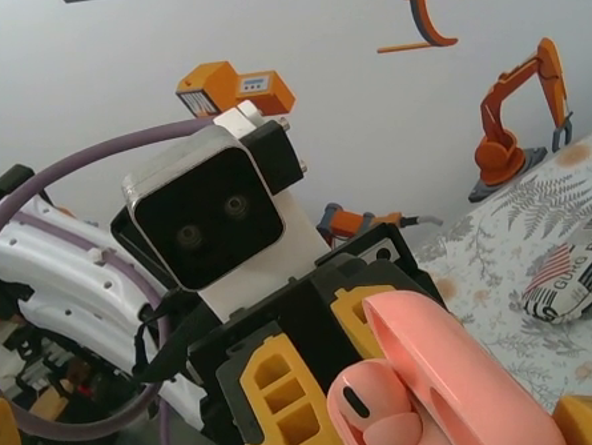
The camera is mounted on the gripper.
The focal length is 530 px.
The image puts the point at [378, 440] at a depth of 4.3 inches.
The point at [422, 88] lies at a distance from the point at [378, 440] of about 25.4 inches.
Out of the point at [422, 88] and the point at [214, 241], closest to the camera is the point at [214, 241].
